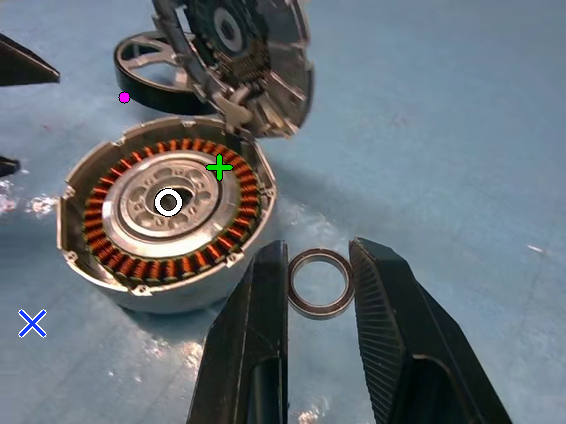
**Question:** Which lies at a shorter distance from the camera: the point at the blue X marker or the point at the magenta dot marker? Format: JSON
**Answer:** {"answer": "point at the blue X marker"}

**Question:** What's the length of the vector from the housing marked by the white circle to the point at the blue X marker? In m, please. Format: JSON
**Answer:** {"answer_m": 0.086}

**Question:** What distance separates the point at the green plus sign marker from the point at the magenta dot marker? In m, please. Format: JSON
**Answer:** {"answer_m": 0.134}

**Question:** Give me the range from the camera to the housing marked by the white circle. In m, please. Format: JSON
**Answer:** {"answer_m": 0.166}

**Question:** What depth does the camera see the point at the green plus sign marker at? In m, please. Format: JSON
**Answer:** {"answer_m": 0.173}

